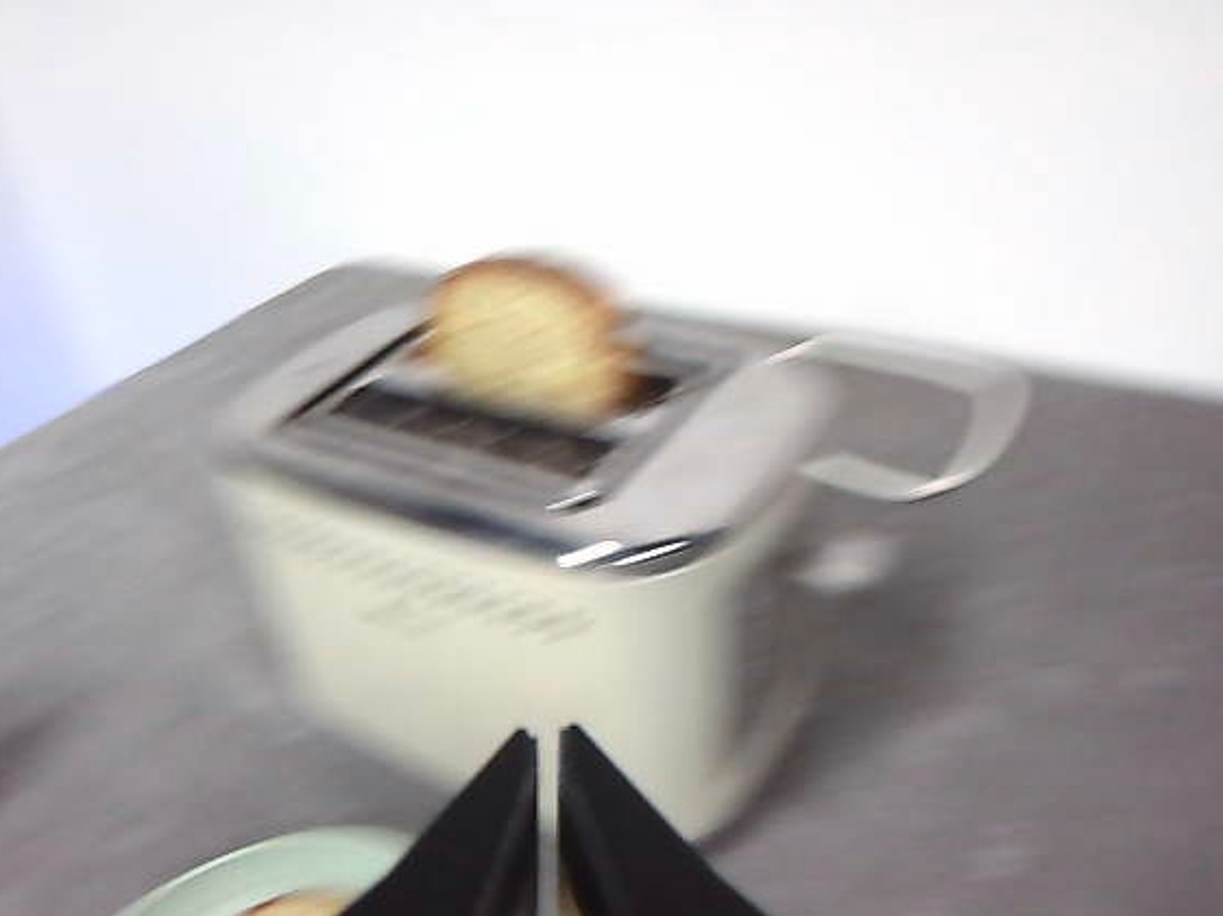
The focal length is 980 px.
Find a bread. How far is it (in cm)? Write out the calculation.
Location: (522, 332)
Edge pixels: (516, 408), (549, 264)
Size in pixels = √((549 − 516)² + (408 − 264)²) = 148 px
Actual size ≈ 6.1 cm
Distance from the camera = focal length × actual size ÷ size in pixels = 980 × 6.1 ÷ 148 = 40.4 cm
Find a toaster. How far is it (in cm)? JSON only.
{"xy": [474, 572], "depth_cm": 36.0}
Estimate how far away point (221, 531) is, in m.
0.678
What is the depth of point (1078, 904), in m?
0.390
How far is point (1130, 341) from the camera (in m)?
0.660
